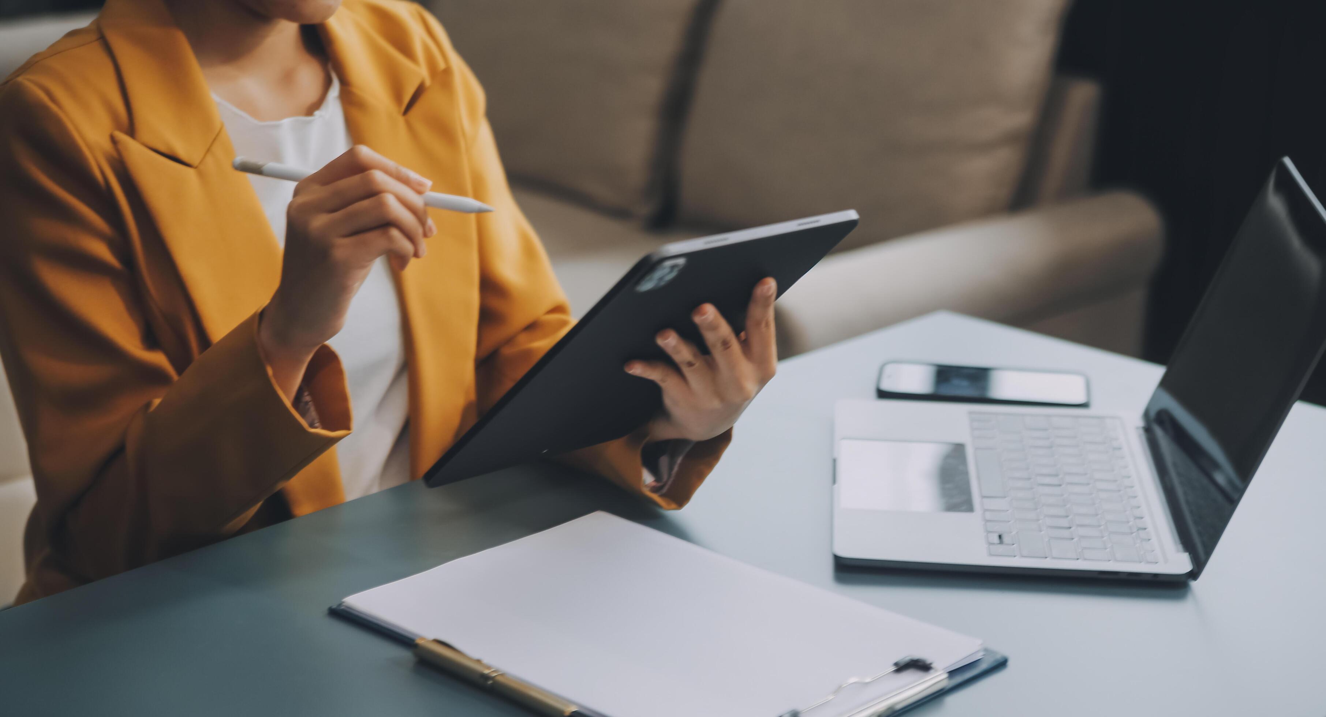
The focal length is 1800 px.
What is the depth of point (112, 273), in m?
1.05
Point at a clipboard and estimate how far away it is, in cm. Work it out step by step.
Location: (658, 630)
Edges: (340, 603), (997, 667)
Apparent size = sqrt((997 - 340)**2 + (667 - 603)**2) = 660 px
True size ~ 33.1 cm
Distance from the camera = focal length * true size / apparent size = 1800 * 33.1 / 660 = 90.3 cm
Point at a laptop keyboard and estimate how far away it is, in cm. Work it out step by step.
Location: (1058, 489)
Edges: (972, 435), (1159, 558)
Apparent size = sqrt((1159 - 972)**2 + (558 - 435)**2) = 224 px
True size ~ 13.3 cm
Distance from the camera = focal length * true size / apparent size = 1800 * 13.3 / 224 = 106.9 cm
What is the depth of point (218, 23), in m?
1.14
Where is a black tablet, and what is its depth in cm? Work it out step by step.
Location: (627, 333)
Edges: (429, 484), (850, 210)
Apparent size = sqrt((850 - 429)**2 + (484 - 210)**2) = 502 px
True size ~ 27.9 cm
Distance from the camera = focal length * true size / apparent size = 1800 * 27.9 / 502 = 100.0 cm
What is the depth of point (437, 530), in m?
1.02
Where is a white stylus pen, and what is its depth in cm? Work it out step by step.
Location: (300, 175)
Edges: (234, 162), (491, 210)
Apparent size = sqrt((491 - 234)**2 + (210 - 162)**2) = 261 px
True size ~ 14.4 cm
Distance from the camera = focal length * true size / apparent size = 1800 * 14.4 / 261 = 99.3 cm
